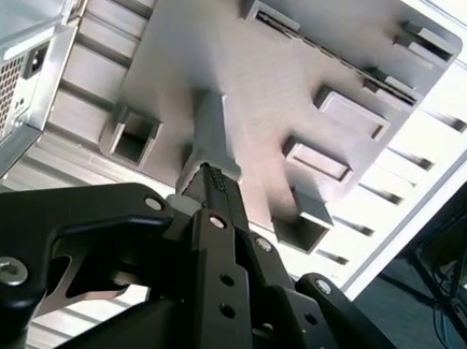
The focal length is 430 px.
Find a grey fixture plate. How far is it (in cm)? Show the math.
Location: (199, 45)
Opposite edges: (147, 28), (393, 135)
Apparent size = √((393 - 147)² + (135 - 28)²) = 268 px
Real size ≈ 21.5 cm
Distance from the camera = focal length × real size / apparent size = 430 × 21.5 / 268 = 34.5 cm
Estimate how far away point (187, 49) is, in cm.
32.2
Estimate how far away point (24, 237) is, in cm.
8.5
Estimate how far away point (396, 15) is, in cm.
30.3
